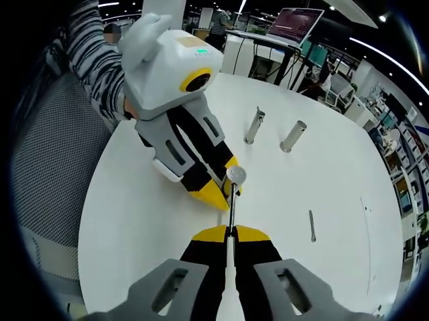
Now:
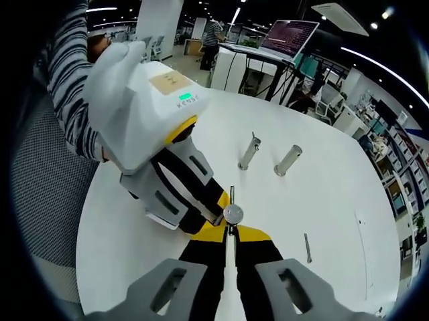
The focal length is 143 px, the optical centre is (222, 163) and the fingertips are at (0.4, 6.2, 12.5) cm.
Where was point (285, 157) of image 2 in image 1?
[290, 133]
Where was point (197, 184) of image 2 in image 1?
[208, 143]
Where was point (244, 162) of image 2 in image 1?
[250, 136]
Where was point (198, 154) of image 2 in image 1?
[211, 117]
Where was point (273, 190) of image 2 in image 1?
[277, 164]
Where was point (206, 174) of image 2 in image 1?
[218, 136]
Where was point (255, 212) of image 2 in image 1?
[259, 185]
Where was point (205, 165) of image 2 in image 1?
[217, 128]
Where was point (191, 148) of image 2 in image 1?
[205, 110]
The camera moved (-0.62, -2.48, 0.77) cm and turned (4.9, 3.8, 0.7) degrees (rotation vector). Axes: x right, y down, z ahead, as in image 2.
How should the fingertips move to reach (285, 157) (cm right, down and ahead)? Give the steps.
Match in image 1: (290, 133)
Lens distortion: too large to triangulate
Depth by eye ≈ 23.4 cm
Right of the camera ≈ 11.1 cm
Down from the camera ≈ -1.1 cm
From the fingertips = (right, down, depth) - fingertips = (11.1, -1.1, 23.4) - (0.4, 6.2, 12.5) = (10.7, -7.3, 10.9) cm
If I closed now, would that point be between the fingertips? no
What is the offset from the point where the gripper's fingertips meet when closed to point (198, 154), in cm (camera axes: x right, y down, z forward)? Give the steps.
Match in image 1: (211, 117)
Lens distortion: too large to triangulate
Depth by eye ≈ 15.1 cm
Right of the camera = (x - centre x) · depth / focal length = (198 - 222) · 15.1 / 143 = -2.5 cm
Down from the camera = (y - centre y) · depth / focal length = (154 - 163) · 15.1 / 143 = -1.0 cm
From the fingertips = (right, down, depth) - fingertips = (-2.5, -1.0, 15.1) - (0.4, 6.2, 12.5) = (-2.9, -7.2, 2.6) cm
If I closed now, would that point be between the fingertips? no
